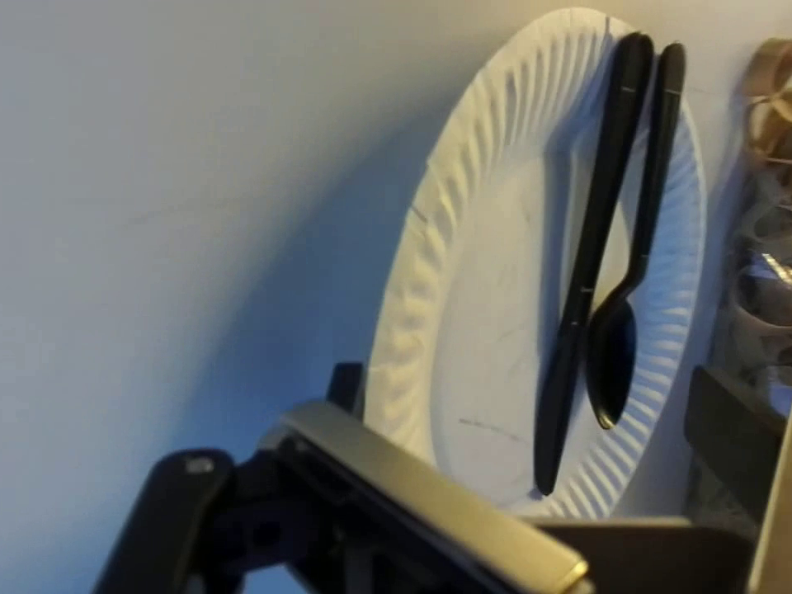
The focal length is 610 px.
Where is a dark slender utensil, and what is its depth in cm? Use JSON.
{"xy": [633, 54], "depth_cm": 20.6}
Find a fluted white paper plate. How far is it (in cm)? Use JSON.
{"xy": [475, 289], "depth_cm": 19.4}
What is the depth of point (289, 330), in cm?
15.0
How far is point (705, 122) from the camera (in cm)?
30.7
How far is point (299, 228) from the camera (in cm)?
14.5
